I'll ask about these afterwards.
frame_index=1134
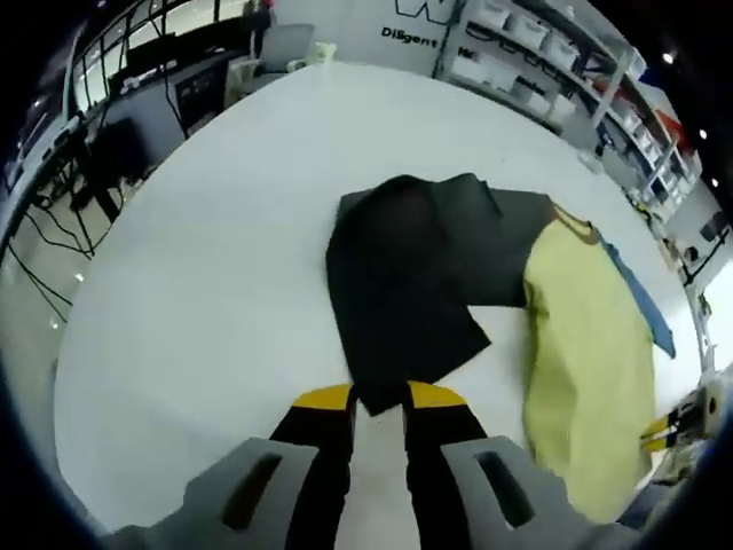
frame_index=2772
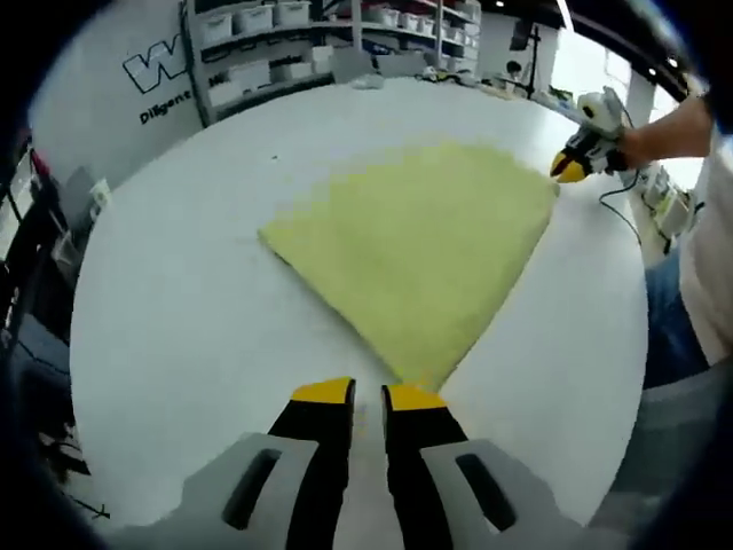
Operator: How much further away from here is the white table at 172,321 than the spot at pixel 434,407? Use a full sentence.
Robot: Along the optical axis, the white table at 172,321 is offset behind the spot at pixel 434,407 by 0.08 metres.
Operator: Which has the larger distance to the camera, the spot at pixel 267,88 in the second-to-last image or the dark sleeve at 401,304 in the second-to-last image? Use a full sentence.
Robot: Between the dark sleeve at 401,304 in the second-to-last image and the spot at pixel 267,88 in the second-to-last image, the one that lies farther from the camera is the spot at pixel 267,88 in the second-to-last image.
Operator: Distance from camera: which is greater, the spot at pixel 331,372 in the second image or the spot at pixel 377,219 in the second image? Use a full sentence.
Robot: Of the spot at pixel 331,372 in the second image and the spot at pixel 377,219 in the second image, the one farther from the camera is the spot at pixel 377,219 in the second image.
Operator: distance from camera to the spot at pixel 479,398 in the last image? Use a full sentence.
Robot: Looking through the camera, the spot at pixel 479,398 in the last image is about 0.14 metres away.
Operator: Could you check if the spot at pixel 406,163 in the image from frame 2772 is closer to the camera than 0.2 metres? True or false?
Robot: False
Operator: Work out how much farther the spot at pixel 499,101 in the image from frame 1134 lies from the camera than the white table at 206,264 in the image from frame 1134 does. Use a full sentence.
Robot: Relative to the camera, the spot at pixel 499,101 in the image from frame 1134 is deeper than the white table at 206,264 in the image from frame 1134 by 1.54 metres.
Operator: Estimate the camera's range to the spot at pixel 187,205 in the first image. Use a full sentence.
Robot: The distance from the camera to the spot at pixel 187,205 in the first image comes out to 0.17 metres.
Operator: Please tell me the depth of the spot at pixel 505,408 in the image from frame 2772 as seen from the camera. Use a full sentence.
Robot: The spot at pixel 505,408 in the image from frame 2772 lies at roughly 0.13 metres from the camera.
